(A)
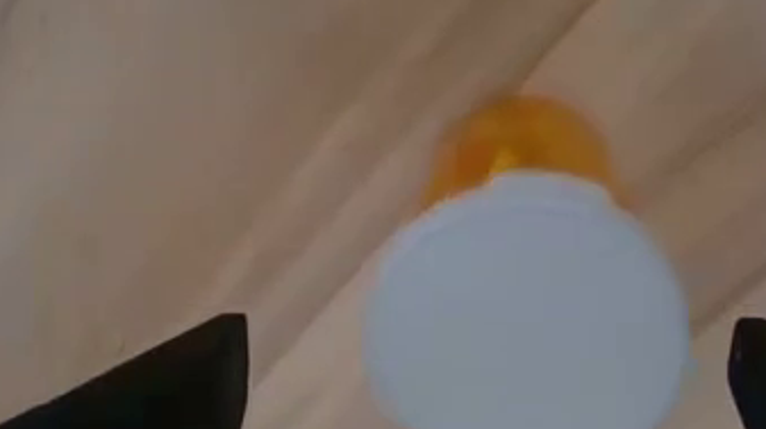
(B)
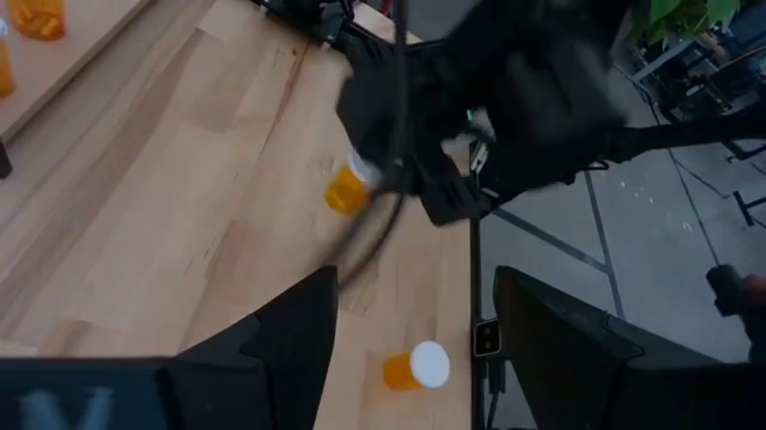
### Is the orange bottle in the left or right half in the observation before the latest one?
Right.

